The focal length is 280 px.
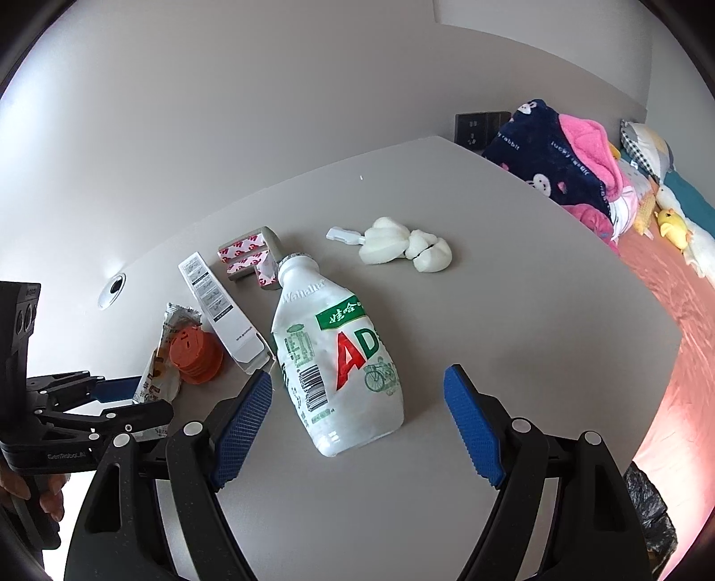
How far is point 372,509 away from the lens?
13.0cm

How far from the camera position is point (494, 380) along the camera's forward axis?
0.549 ft

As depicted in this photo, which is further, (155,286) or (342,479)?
(155,286)

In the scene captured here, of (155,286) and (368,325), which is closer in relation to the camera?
(368,325)

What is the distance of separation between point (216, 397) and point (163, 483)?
3.70 inches

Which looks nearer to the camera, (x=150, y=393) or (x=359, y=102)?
(x=150, y=393)

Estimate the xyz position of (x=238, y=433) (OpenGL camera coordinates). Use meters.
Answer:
(-0.040, -0.045, -0.079)

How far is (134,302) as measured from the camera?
0.257 meters

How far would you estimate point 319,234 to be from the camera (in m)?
0.275

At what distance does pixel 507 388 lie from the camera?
0.162 m

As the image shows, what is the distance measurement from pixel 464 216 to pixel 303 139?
23.8 centimetres

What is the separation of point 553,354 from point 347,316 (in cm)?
16.0

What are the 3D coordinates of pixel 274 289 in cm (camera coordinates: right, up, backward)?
(-7.3, 1.0, -23.6)

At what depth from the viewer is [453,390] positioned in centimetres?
10.4

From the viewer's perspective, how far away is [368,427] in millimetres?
127

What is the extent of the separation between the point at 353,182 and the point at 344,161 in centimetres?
7.2

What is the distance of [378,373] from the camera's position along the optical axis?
0.485 ft

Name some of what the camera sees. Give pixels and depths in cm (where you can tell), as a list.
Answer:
- white AD bottle (335, 362): 15.6 cm
- black trash bag (648, 514)
